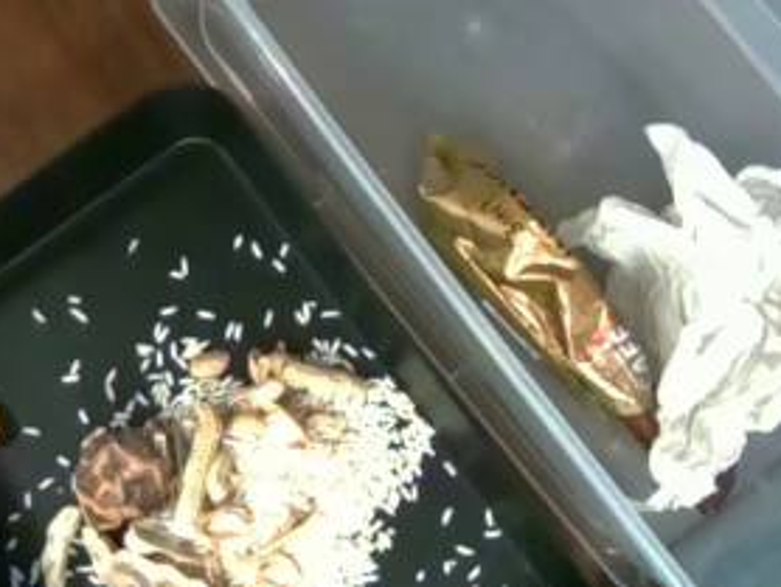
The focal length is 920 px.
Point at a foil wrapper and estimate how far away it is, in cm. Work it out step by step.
Location: (504, 251)
Endpoints: (425, 171), (654, 399)
Size in pixels = √((654 − 425)² + (399 − 171)²) = 323 px
Actual size ≈ 11.5 cm
Distance = focal length × actual size ÷ size in pixels = 920 × 11.5 ÷ 323 = 32.8 cm
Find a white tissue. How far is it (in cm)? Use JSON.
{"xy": [729, 285], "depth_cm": 31.2}
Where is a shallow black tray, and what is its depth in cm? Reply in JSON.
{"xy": [167, 186], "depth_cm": 36.2}
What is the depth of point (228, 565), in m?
0.341
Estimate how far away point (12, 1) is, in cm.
37.0
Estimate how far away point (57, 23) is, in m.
0.370
